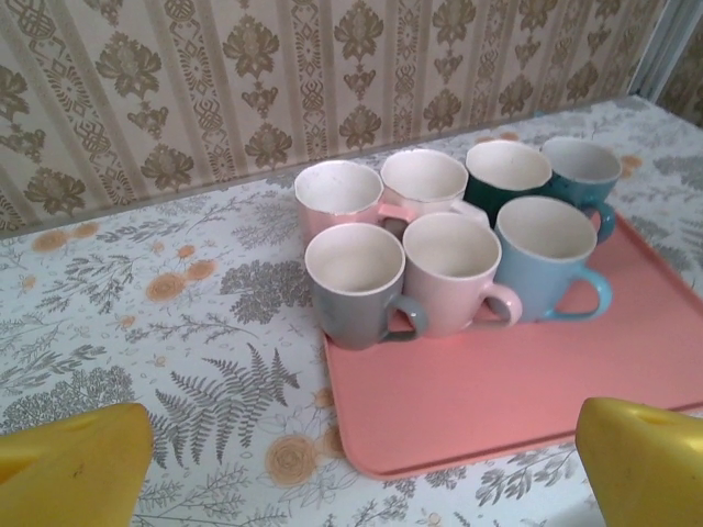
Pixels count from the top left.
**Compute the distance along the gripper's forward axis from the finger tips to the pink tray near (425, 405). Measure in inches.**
8.1in

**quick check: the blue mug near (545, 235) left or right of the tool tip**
Right

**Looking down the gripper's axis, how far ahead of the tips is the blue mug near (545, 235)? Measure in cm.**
29.6cm

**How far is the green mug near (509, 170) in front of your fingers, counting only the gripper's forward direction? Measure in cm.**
36.7cm

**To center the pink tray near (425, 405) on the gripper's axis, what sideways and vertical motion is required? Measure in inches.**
2.3in right and 7.7in down

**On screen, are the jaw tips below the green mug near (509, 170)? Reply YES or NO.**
YES

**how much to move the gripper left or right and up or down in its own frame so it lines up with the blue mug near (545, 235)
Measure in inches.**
6.8in right and 3.0in down

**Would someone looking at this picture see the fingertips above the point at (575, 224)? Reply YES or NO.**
NO

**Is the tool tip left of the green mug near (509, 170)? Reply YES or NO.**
YES

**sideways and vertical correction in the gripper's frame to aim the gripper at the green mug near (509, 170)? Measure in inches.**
6.1in right and 1.3in down

